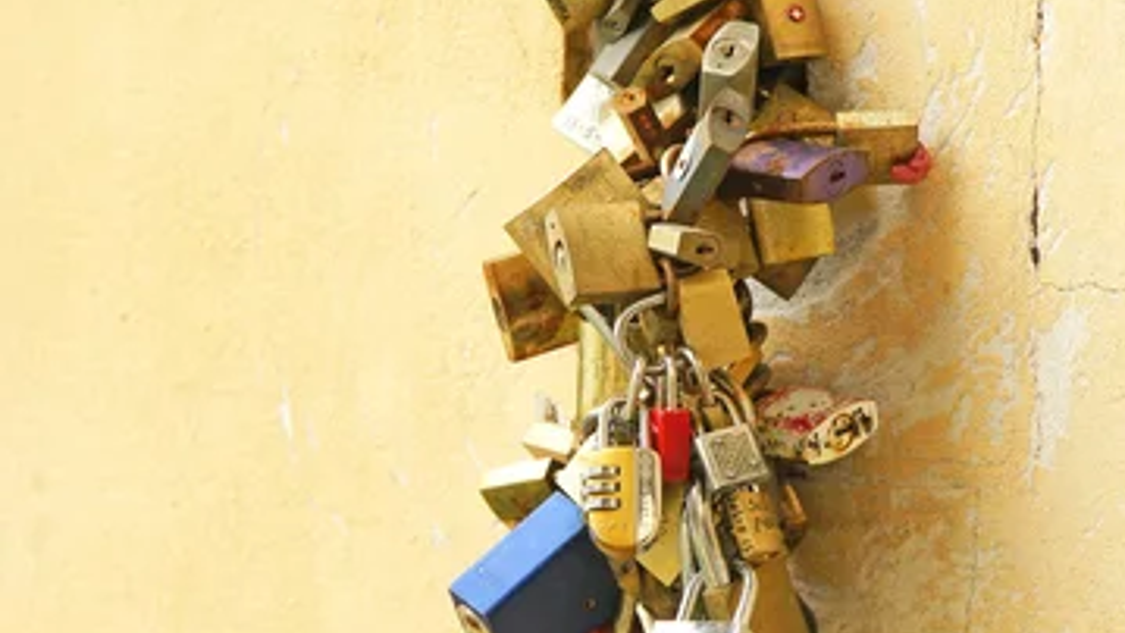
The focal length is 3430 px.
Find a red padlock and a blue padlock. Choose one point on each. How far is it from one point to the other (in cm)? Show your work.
Red padlock: at (672, 430), depth ≈ 115.0 cm
Blue padlock: at (534, 593), depth ≈ 119.0 cm
Gap in the image plane ≈ 7.4 cm
Depth gap = 119.0 - 115.0 = 4.0 cm
Total distance = sqrt(gap in the image plane^2 + depth gap^2) = sqrt(7.4^2 + 4.0^2) = 8.4 cm
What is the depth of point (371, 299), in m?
1.439
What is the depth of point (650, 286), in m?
1.173
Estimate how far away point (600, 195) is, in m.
1.193
